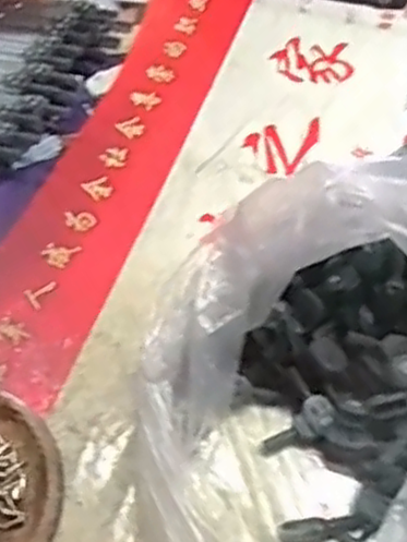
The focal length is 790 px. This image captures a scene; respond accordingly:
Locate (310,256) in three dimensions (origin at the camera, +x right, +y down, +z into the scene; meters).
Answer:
(0.047, -0.006, 0.355)

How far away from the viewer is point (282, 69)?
53.1cm

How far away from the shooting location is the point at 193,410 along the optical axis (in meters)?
0.345

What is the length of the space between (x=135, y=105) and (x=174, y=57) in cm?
5.6

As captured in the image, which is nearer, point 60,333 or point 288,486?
point 288,486

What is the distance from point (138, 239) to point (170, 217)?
1.03 inches

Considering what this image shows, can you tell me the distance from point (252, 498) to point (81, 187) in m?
0.210

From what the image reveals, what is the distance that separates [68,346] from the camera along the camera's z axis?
1.307ft

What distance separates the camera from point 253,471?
36.1 cm

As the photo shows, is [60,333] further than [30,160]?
No

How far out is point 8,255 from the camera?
432mm

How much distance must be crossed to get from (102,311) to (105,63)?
204 mm

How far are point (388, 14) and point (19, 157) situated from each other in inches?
11.11

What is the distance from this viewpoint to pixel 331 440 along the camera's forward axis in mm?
360

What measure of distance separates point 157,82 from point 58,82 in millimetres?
66

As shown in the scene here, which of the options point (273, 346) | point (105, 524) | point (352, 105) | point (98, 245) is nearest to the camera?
point (105, 524)

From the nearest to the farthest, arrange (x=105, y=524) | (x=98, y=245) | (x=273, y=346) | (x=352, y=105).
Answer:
(x=105, y=524) → (x=273, y=346) → (x=98, y=245) → (x=352, y=105)

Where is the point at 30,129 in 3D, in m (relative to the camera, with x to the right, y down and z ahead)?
(-0.107, -0.087, 0.478)

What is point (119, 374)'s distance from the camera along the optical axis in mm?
388

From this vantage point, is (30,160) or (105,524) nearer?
(105,524)

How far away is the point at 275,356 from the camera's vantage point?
38.1cm

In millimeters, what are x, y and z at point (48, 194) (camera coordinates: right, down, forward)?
(-92, -45, 460)

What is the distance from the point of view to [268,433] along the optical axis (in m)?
0.370
